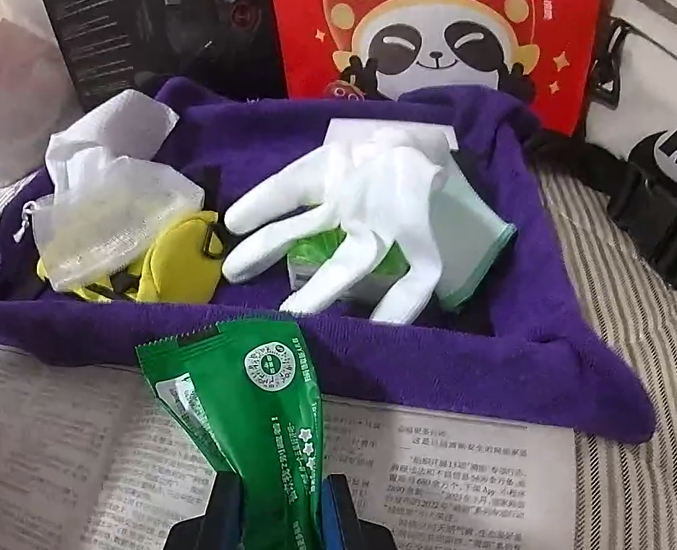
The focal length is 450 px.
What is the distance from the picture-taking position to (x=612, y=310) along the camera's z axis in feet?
0.683

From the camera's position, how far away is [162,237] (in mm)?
196

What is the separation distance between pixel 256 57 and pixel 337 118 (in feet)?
0.347

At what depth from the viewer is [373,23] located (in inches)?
11.12

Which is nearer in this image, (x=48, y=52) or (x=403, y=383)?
(x=403, y=383)

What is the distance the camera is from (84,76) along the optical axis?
34.6cm

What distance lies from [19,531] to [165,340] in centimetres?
11.4

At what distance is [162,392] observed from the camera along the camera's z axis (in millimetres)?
120

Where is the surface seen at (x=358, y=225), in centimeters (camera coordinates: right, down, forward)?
(0.8, -2.1, 18.2)

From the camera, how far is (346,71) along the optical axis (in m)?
0.311

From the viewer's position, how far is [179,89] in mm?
311

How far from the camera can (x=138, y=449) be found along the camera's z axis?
15.6 centimetres

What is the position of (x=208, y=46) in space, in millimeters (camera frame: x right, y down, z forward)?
(-98, -194, 323)

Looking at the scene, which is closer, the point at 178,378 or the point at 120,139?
the point at 178,378

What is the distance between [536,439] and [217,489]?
12.2 centimetres

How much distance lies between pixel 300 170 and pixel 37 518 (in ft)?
0.650

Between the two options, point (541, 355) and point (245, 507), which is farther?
point (541, 355)

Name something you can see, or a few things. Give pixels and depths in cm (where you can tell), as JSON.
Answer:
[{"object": "white glove", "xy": [366, 215], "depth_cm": 18.2}, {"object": "newspaper", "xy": [452, 517], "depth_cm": 13.4}, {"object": "green packet", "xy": [264, 431], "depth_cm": 11.8}, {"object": "yellow pouch", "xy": [178, 256], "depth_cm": 19.7}, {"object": "purple towel-lined tray", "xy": [416, 374], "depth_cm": 15.5}, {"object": "clear mesh bag", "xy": [105, 220]}]
